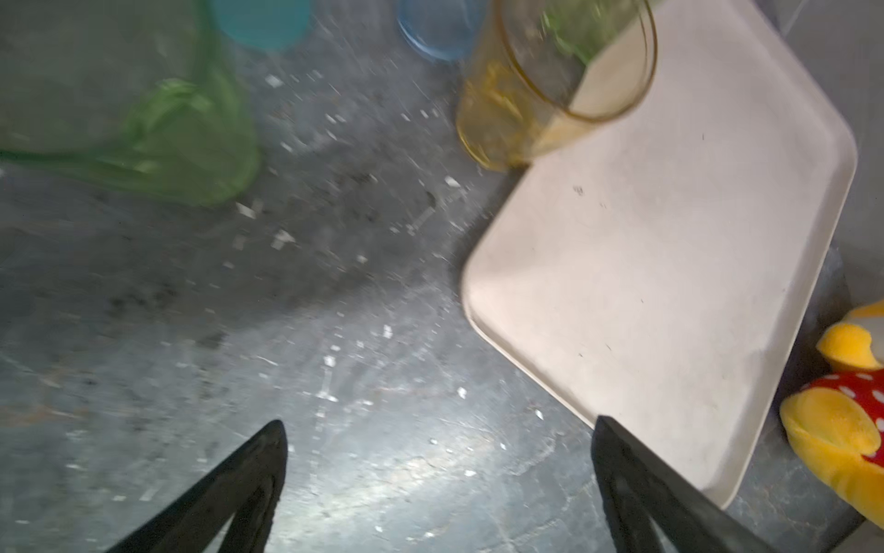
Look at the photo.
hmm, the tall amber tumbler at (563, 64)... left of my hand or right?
Right for the tall amber tumbler at (563, 64).

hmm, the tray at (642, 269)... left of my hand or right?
Right for the tray at (642, 269).

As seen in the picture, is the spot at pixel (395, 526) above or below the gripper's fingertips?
The spot at pixel (395, 526) appears below the gripper's fingertips in the picture.

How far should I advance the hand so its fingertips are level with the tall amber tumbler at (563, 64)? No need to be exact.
Looks like 21 cm.

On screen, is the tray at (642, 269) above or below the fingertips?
In the image, the tray at (642, 269) is above the fingertips.

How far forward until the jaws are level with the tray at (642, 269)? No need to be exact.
15 cm.

